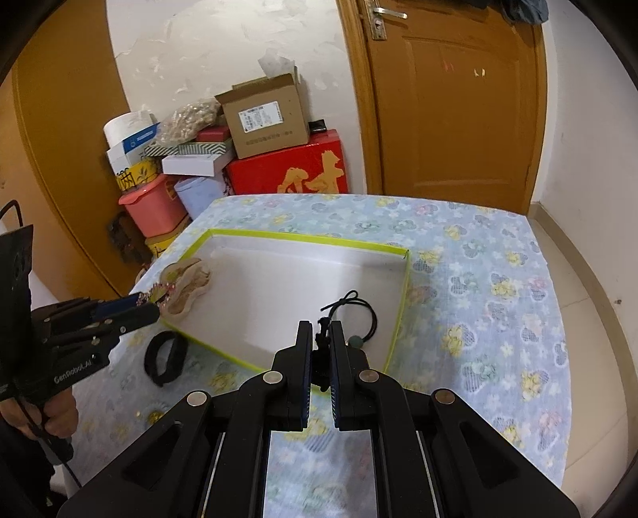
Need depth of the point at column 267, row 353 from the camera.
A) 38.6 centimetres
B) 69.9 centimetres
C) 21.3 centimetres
C)
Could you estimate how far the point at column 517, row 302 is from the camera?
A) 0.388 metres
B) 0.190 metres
B)
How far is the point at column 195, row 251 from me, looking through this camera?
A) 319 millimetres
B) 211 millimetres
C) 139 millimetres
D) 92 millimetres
A)
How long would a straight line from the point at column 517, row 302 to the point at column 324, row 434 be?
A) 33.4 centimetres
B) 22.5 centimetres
B)
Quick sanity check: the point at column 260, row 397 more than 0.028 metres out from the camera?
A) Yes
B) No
A)
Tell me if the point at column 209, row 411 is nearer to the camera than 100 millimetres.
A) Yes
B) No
A)
